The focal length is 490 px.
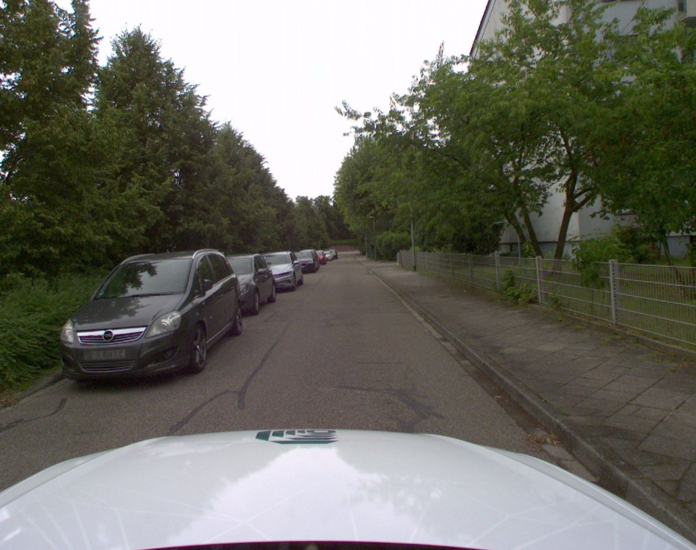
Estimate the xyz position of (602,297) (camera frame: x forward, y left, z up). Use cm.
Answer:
(752, -355, -30)

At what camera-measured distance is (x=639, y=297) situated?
21.7ft

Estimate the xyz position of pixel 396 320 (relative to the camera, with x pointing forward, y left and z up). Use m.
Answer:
(10.09, -0.89, -0.88)

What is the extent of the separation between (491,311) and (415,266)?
15.4 meters

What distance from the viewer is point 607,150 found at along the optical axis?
1005 centimetres

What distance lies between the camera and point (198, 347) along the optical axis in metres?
6.26

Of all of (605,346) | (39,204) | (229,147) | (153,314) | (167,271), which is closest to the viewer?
(153,314)

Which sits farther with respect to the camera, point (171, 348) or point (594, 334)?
point (594, 334)

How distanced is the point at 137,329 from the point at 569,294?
675cm

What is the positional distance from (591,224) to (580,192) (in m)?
6.75

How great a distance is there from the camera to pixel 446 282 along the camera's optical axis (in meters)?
16.9

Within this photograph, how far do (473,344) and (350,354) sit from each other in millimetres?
1705

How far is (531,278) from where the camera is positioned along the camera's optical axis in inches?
404

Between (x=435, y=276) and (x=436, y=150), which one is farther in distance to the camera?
(x=435, y=276)

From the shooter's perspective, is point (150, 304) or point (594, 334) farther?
point (594, 334)

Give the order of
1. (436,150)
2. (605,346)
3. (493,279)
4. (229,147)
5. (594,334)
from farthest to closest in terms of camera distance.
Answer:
(229,147), (436,150), (493,279), (594,334), (605,346)

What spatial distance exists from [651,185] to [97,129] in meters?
9.90

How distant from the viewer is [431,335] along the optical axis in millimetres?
8598

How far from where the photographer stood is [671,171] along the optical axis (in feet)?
27.0

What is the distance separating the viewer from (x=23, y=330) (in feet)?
20.3

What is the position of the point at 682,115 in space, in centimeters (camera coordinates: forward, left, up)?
(915, -572, 276)

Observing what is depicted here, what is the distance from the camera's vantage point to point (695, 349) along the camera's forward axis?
18.6ft

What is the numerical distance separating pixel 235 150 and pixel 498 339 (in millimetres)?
28145
